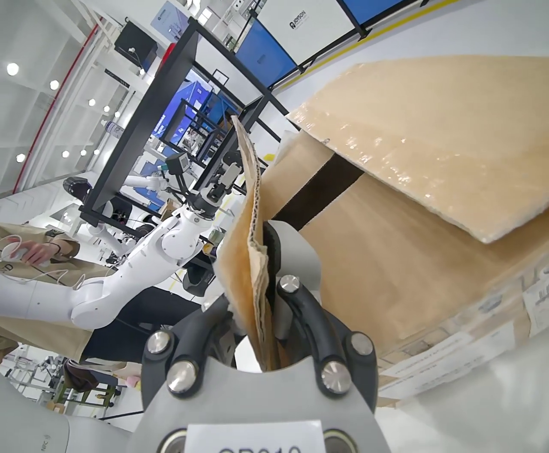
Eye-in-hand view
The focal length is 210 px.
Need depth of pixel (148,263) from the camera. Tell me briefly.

That's 19.6 inches.

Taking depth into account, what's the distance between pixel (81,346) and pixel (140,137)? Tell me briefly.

roughly 32.6 inches

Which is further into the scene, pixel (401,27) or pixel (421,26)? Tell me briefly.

Looks like pixel (401,27).

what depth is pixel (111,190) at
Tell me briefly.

Roughly 36.5 inches.

